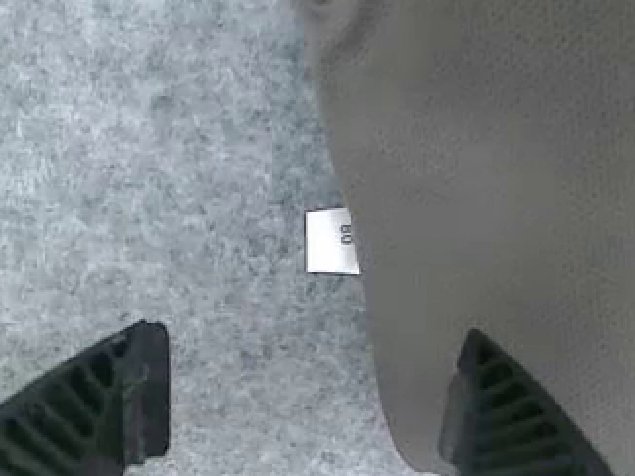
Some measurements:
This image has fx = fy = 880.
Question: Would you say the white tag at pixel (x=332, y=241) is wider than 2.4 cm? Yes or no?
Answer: no

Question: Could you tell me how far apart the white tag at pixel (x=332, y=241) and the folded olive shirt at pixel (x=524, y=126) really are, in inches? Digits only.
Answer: 1.9

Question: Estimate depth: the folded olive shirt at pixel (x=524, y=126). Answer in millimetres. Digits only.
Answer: 170

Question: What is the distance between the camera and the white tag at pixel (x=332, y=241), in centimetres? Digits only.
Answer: 19.5

